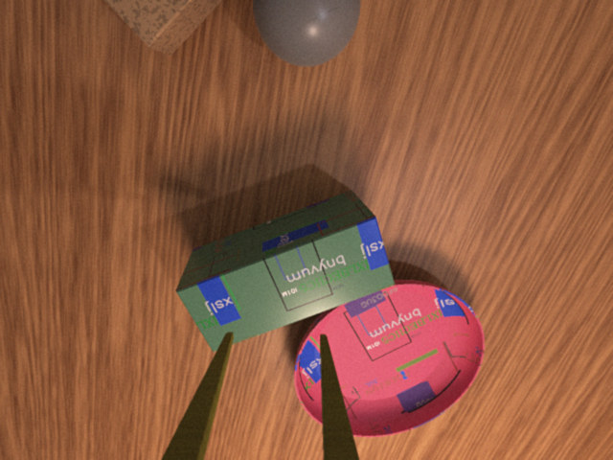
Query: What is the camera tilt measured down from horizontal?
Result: 66°
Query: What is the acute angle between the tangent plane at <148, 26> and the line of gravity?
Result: 90°
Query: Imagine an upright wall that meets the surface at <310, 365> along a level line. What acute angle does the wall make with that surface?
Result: 61°
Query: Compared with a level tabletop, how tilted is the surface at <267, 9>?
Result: 51°
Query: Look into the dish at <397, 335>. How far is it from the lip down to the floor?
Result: 2.0 centimeters
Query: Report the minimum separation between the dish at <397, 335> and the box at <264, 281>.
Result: 1.7 centimeters
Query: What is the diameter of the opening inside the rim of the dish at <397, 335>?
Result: 13.7 centimeters
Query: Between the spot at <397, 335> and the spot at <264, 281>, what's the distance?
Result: 13.5 centimeters
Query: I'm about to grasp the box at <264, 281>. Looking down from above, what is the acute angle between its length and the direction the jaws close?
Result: 21°
